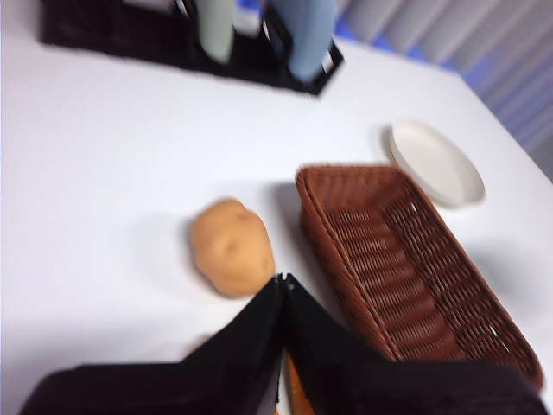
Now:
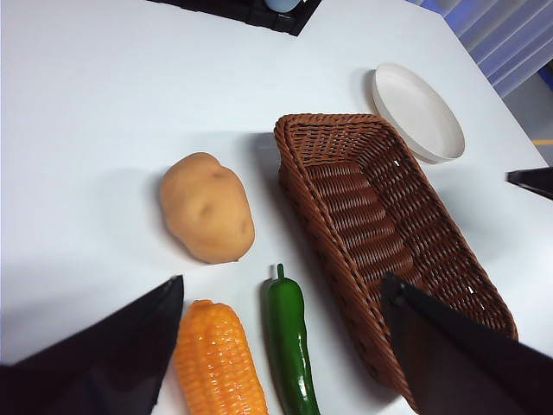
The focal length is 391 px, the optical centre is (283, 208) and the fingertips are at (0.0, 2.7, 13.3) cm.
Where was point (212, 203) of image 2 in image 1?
[237, 242]
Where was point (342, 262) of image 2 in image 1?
[359, 298]
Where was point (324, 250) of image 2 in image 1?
[342, 288]
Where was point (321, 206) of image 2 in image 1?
[339, 245]
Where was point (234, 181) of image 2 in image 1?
[257, 222]
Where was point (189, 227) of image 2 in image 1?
[215, 264]
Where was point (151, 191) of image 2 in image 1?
[181, 232]
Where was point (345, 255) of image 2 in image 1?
[361, 291]
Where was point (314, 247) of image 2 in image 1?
[333, 286]
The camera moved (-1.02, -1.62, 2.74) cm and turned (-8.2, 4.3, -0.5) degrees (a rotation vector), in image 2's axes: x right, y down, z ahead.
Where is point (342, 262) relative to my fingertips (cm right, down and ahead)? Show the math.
Match in image 1: (359, 298)
Lens distortion: small
Corrected for the turn = (359, 298) rotated by (8.2, -4.3, 0.5) degrees = (327, 240)
Shift in y = 240 - 262 = -22 px
Pixels from centre = 240 - 208 = 32 px
Depth = (focal length · move down - pixels from centre · move ahead) / shift = (391 · (-1.62) - 32 · 2.74) / (-22) = (-633.42 - 87.68) / (-22) = -721.1 / (-22) = 32.8 cm
Right of the camera = (x - centre x) · depth / focal length = (342 - 283) · 32.8 / 391 = 4.9 cm
Down from the camera = (y - centre y) · depth / focal length = (262 - 208) · 32.8 / 391 = 4.5 cm
From the fingertips = (right, down, depth) - fingertips = (4.9, 4.5, 32.8) - (0.0, 2.7, 13.3) = (4.9, 1.8, 19.5) cm
Between the fingers? no
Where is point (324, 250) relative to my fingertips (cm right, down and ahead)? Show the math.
Match in image 1: (342, 288)
Lens distortion: small
Corrected for the turn = (342, 288) rotated by (8.2, -4.3, 0.5) degrees = (311, 231)
Shift in y = 231 - 250 = -19 px
Pixels from centre = 231 - 208 = 23 px
Depth = (focal length · move down - pixels from centre · move ahead) / shift = (391 · (-1.62) - 23 · 2.74) / (-19) = (-633.42 - 63.02) / (-19) = -696.44 / (-19) = 36.7 cm
Right of the camera = (x - centre x) · depth / focal length = (324 - 283) · 36.7 / 391 = 3.8 cm
Down from the camera = (y - centre y) · depth / focal length = (250 - 208) · 36.7 / 391 = 3.9 cm
From the fingertips = (right, down, depth) - fingertips = (3.8, 3.9, 36.7) - (0.0, 2.7, 13.3) = (3.8, 1.2, 23.4) cm
Between the fingers? no
